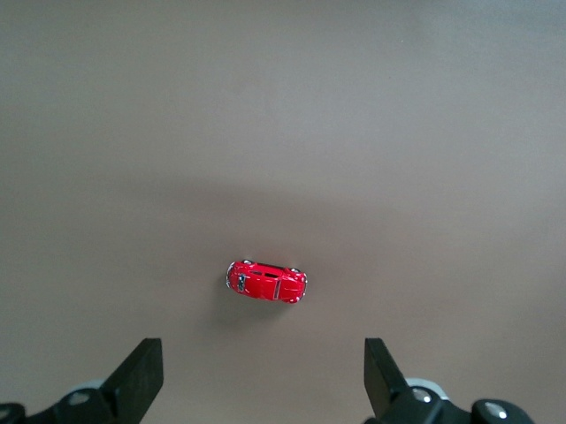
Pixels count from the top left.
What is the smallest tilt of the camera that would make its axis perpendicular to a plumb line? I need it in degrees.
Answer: 80°
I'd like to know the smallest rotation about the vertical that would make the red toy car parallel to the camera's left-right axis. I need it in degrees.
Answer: 12°
